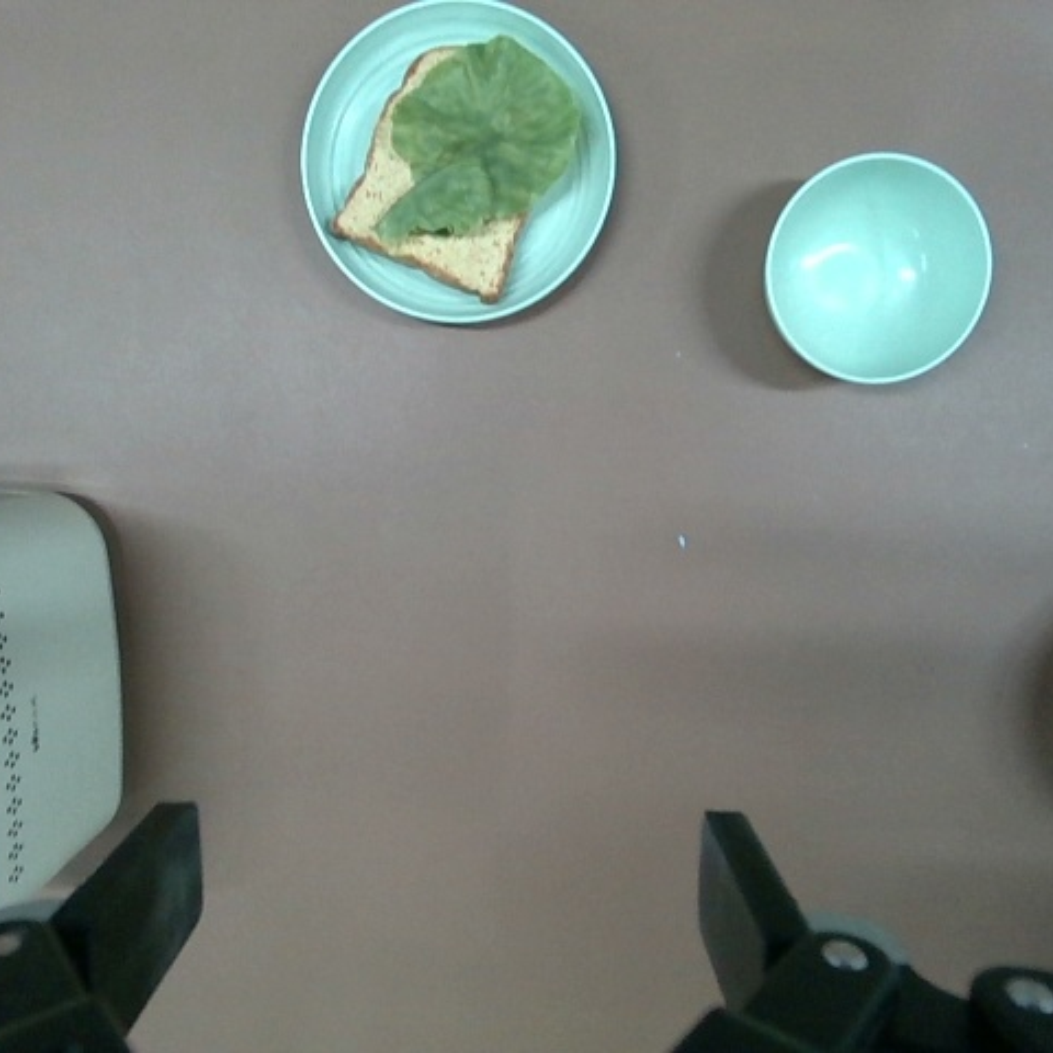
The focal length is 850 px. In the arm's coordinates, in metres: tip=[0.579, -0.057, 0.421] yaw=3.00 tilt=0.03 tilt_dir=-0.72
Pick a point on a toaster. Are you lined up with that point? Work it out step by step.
Toaster: at (5, 678)
Going straight down, the gripper lands at: (505, 581)
Offset right in the image ≈ -0.268 m
Offset up in the image ≈ -0.031 m
Image right, in the arm's axes = (cos(yaw), sin(yaw)) = (cos(3.00), sin(3.00)) = (-0.990, 0.141)
Image up, in the arm's axes = (-sin(yaw), cos(yaw)) = (-0.141, -0.990)
Move = offset right × image right + offset up × image up = -0.268 × (-0.990, 0.141) + (-0.031) × (-0.141, -0.990) = (0.270, -0.007) m
Goal = tip + move = (0.579, -0.057) + (0.270, -0.007) = (0.849, -0.064) m
Distance to move = √(0.270² + (-0.007)²) = 0.270 m
Lined up (within 0.02 m)? 0.270 ≥ 0.02, so no
